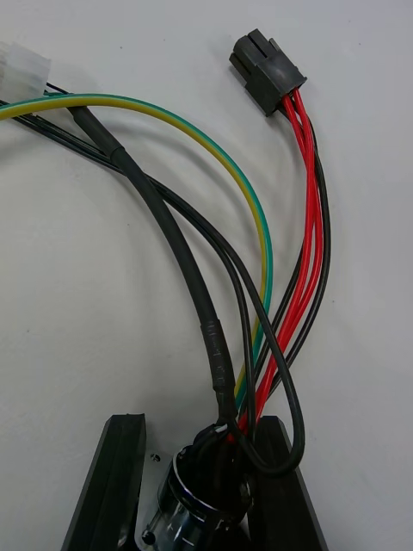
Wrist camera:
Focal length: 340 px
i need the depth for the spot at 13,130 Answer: Roughly 10.8 cm from the viewpoint.
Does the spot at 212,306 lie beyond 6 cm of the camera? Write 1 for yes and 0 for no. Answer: 1
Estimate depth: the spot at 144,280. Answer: Its depth is about 10.8 cm.
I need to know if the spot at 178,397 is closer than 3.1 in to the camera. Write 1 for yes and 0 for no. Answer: 0
